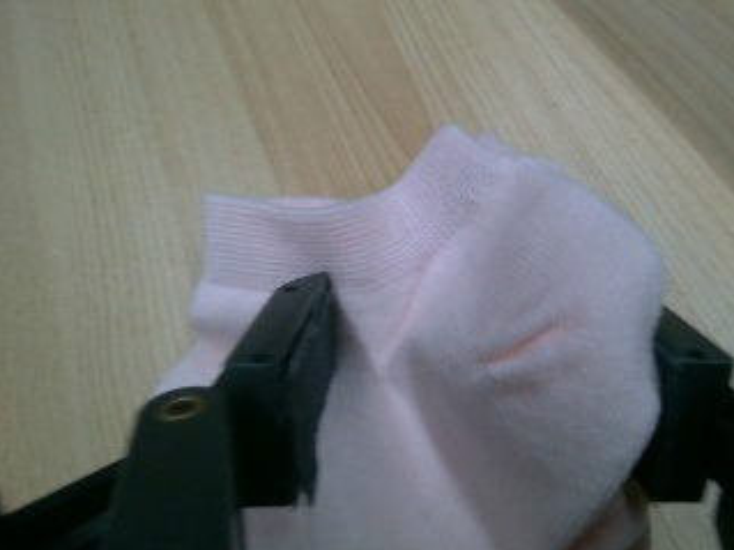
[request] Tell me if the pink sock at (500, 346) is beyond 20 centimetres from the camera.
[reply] No.
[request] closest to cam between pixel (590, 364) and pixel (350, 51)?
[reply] Pixel (590, 364).
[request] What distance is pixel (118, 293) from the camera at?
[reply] About 13.0 centimetres.
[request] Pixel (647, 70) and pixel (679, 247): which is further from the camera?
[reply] Pixel (647, 70).
